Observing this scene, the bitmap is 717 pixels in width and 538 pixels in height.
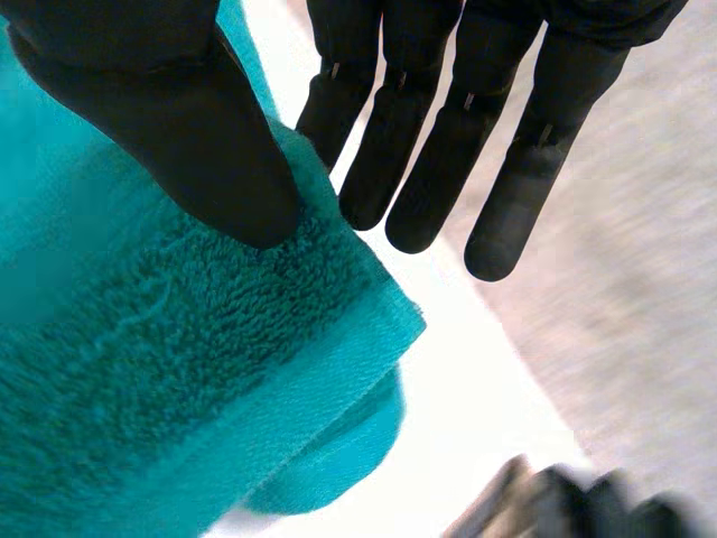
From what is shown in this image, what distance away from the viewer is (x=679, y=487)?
0.50 meters

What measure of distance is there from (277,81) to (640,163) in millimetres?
402

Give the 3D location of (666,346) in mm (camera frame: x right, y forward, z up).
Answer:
(346, 486, -91)

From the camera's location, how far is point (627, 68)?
0.47 m

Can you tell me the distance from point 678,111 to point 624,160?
0.217 ft

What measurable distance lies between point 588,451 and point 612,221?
0.28 m

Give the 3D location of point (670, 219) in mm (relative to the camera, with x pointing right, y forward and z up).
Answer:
(339, 470, 50)

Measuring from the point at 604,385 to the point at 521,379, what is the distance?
0.09 m

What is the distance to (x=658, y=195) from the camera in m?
0.47

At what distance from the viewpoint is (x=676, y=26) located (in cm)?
45.0

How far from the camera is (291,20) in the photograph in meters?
0.64

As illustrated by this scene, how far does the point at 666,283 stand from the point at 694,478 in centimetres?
22.3

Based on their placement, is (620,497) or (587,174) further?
(587,174)

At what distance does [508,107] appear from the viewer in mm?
531

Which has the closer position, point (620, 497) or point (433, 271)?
point (620, 497)

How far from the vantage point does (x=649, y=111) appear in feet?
1.53

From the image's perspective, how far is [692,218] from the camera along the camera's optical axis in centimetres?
46.1

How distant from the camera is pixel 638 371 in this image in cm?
50.1

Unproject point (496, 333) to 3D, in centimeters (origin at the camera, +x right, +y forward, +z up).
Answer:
(18.0, 55.9, -8.6)

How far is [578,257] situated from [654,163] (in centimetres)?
12.5

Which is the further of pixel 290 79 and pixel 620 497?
pixel 290 79
